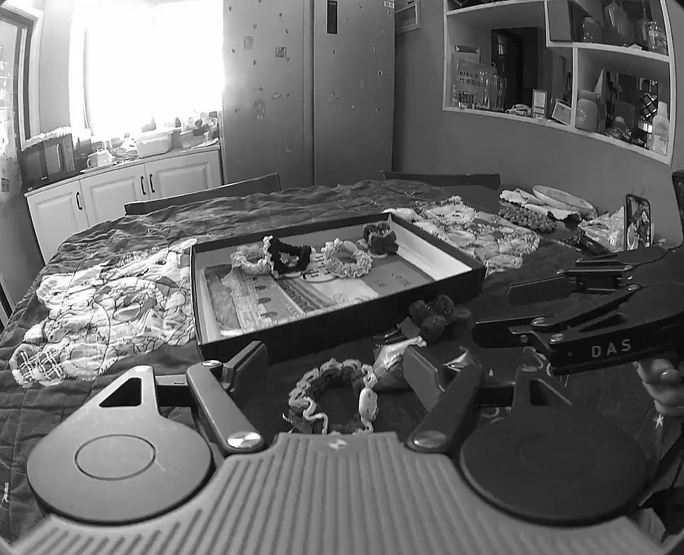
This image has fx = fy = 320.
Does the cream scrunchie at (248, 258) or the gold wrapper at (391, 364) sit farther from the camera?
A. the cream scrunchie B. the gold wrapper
A
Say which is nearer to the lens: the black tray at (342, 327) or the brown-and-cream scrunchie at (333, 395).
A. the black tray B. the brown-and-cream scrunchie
B
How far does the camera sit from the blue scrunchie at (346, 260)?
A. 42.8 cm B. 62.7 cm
A
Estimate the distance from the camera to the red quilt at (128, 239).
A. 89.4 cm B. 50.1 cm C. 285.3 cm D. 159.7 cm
B
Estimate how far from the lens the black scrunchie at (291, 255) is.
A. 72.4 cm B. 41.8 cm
B
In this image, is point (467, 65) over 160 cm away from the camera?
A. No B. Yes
A
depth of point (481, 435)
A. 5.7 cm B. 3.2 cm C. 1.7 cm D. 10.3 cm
A
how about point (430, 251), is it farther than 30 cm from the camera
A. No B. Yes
B
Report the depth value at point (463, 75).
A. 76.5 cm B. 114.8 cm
B
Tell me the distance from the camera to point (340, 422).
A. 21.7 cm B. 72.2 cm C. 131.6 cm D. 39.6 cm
A
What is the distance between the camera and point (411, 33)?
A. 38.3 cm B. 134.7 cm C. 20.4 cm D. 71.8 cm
B
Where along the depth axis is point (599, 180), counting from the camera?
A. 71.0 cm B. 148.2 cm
A
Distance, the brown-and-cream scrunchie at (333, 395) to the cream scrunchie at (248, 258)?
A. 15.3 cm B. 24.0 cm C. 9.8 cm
B
